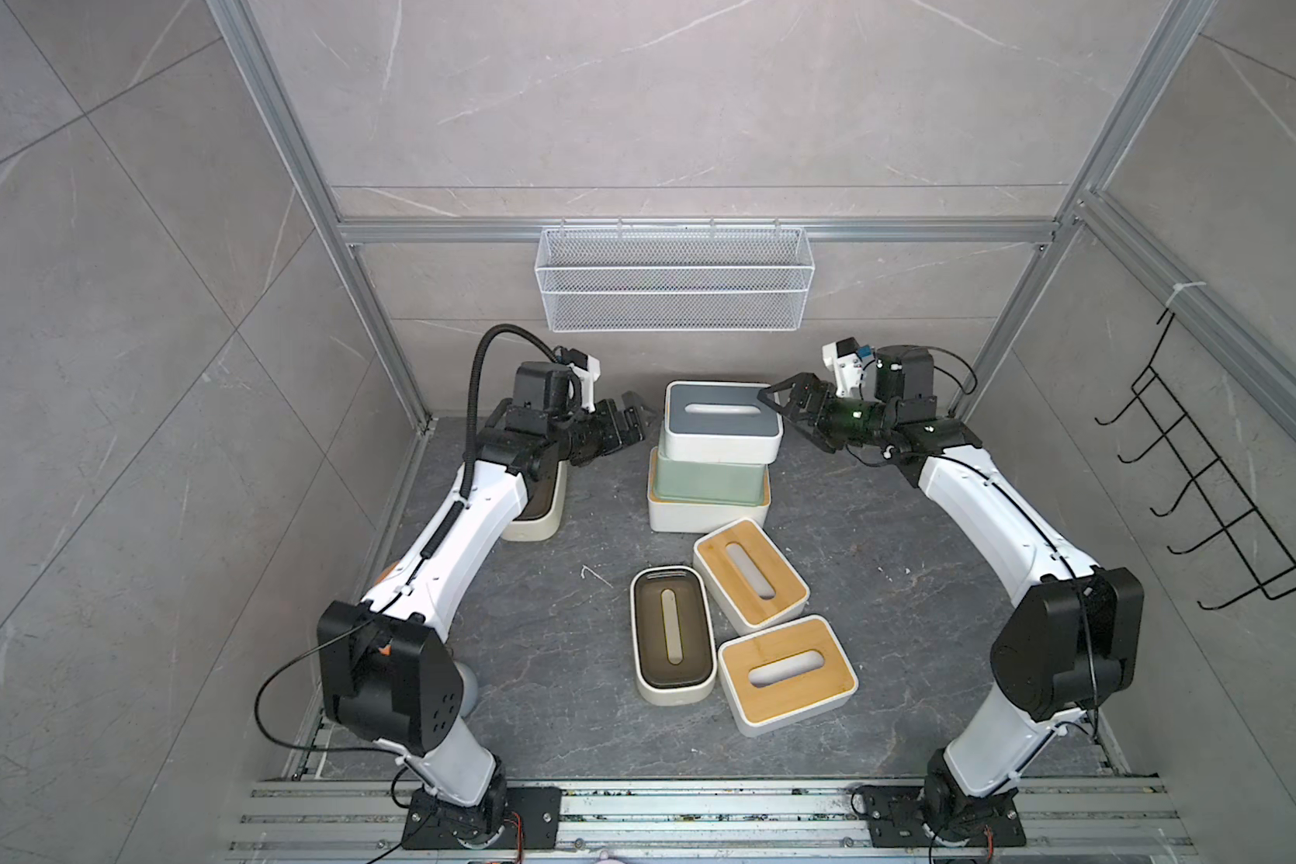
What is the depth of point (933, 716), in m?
0.842
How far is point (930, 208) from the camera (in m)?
0.929
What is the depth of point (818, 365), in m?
1.174
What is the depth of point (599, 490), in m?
1.104
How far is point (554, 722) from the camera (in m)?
0.833
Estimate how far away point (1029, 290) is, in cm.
101.0
